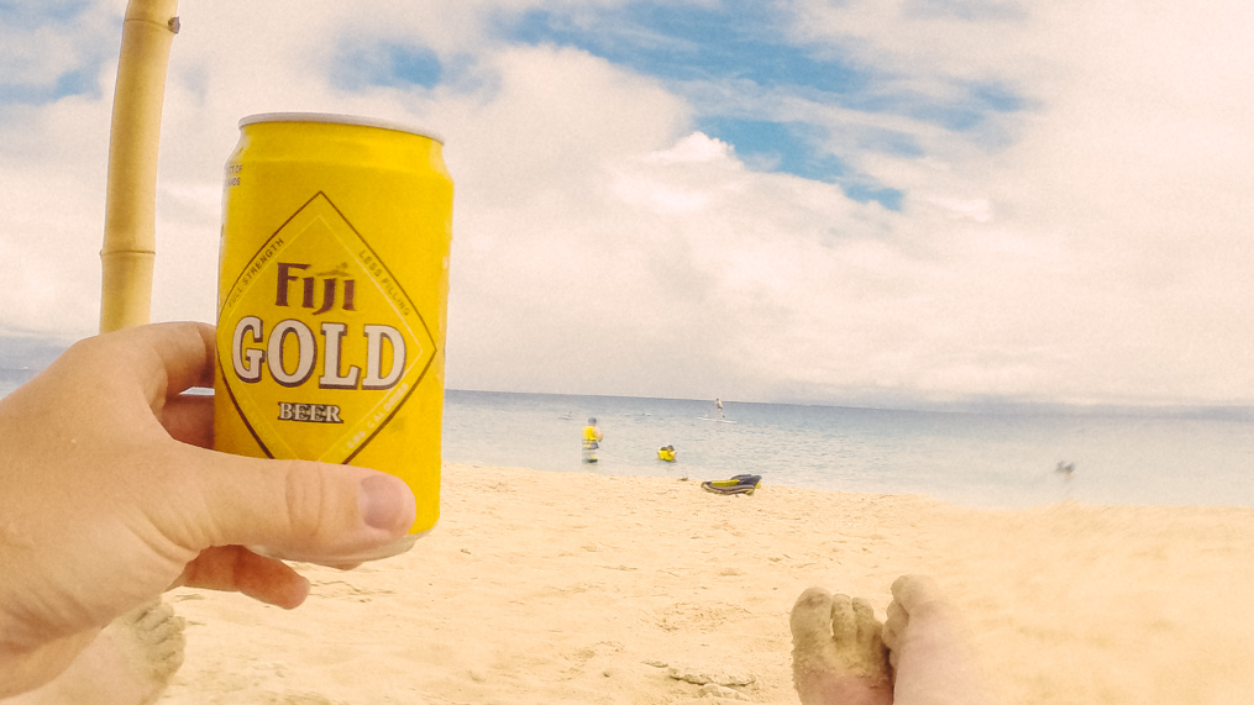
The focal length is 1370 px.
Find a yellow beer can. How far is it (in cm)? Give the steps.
Pixel: (336, 299)
Edges: (326, 119), (413, 531)
Size in the image = sqrt((413 - 326)^2 + (531 - 119)^2) = 421 px
Actual size ≈ 12.1 cm
Depth = focal length * actual size / size in the image = 1370 * 12.1 / 421 = 39.4 cm
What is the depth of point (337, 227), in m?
0.392
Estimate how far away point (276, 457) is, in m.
0.383
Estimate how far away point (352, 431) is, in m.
0.386
